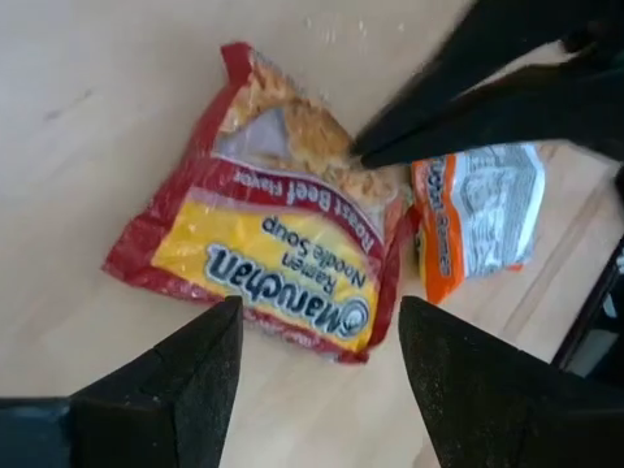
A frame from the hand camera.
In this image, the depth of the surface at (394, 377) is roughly 28.4 centimetres.
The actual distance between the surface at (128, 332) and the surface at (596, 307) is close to 49.5 centimetres.
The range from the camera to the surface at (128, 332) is 17.6 centimetres.
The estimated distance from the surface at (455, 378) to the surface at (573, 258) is 43.7 centimetres.
